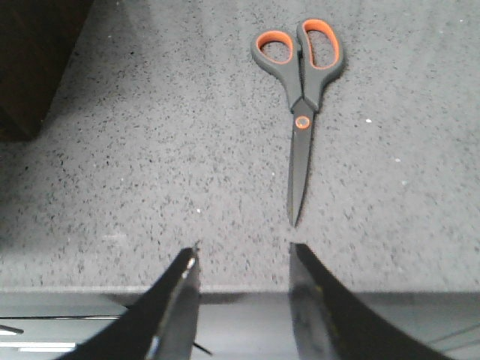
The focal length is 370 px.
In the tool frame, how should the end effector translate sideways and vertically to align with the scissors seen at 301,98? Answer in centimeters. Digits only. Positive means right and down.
(+4.7, -2.4)

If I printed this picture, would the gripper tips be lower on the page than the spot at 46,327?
no

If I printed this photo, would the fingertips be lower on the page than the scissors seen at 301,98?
yes

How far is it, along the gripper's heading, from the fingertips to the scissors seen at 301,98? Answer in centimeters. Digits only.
18.9

